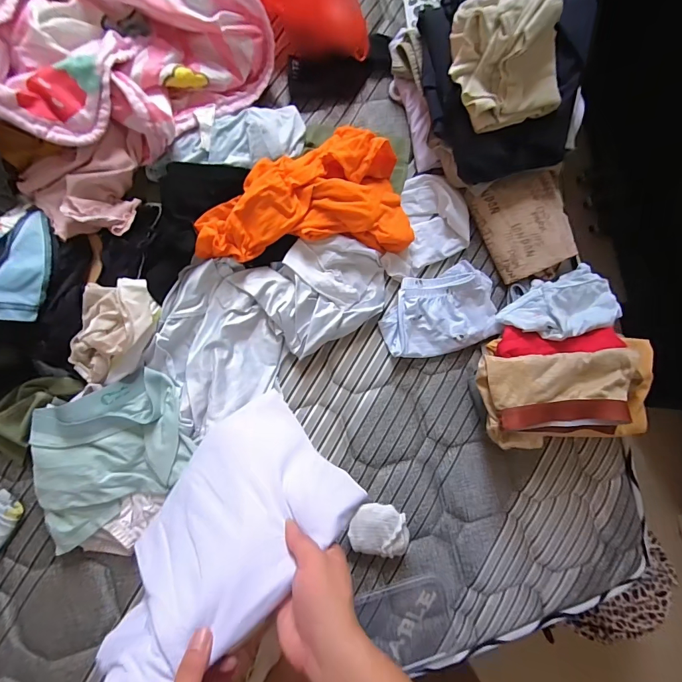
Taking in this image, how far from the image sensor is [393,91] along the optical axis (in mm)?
631

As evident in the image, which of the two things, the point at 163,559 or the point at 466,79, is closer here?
the point at 163,559

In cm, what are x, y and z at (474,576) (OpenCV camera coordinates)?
(21.0, 37.2, 58.6)

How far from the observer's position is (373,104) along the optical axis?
2.059ft

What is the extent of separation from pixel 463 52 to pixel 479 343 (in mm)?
419

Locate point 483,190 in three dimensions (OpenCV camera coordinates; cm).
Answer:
(23.1, -24.3, 59.8)

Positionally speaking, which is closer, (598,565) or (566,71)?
(566,71)

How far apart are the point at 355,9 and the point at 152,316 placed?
1.826ft

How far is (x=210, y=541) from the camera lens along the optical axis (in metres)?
0.39

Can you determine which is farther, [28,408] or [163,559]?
[28,408]

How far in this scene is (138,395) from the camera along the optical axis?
0.53 meters

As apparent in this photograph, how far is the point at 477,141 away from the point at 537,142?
9.3cm

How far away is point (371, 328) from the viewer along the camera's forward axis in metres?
0.59

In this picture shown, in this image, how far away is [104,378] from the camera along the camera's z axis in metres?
0.49

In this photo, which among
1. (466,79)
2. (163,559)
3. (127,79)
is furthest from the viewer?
(466,79)

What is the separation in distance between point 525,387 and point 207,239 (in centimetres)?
48.4

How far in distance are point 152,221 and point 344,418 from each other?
1.310ft

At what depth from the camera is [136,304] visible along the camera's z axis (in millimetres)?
494

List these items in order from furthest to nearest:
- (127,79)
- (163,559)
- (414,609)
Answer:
(414,609) > (127,79) > (163,559)

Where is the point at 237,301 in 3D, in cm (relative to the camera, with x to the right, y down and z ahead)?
(-15.0, -5.7, 53.9)

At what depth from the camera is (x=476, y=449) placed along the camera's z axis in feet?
1.95

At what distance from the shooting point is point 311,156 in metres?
0.54

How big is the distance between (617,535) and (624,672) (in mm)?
908
